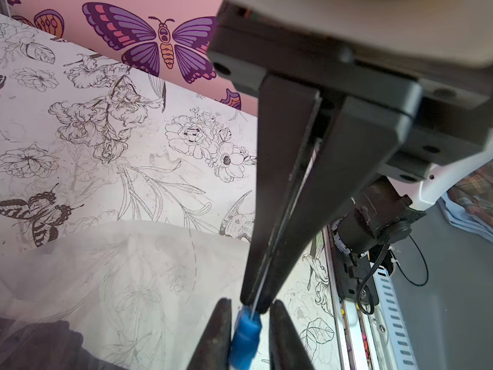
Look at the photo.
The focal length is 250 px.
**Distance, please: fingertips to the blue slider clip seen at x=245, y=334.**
0.9 cm.

